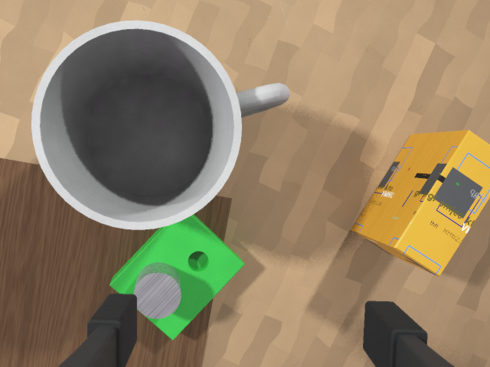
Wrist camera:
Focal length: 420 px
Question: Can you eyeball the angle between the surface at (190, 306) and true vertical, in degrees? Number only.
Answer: 90

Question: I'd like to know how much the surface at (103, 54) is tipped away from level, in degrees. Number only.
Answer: 89

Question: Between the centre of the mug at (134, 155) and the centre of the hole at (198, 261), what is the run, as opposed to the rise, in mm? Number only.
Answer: 84

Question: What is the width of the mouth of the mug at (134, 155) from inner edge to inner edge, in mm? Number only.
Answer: 80

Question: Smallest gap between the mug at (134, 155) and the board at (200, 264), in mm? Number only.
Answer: 7

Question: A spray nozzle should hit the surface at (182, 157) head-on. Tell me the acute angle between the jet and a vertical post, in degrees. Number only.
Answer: 0

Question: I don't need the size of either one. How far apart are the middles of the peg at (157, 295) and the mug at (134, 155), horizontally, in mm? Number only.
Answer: 92

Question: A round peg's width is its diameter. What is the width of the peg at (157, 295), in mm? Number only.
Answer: 27

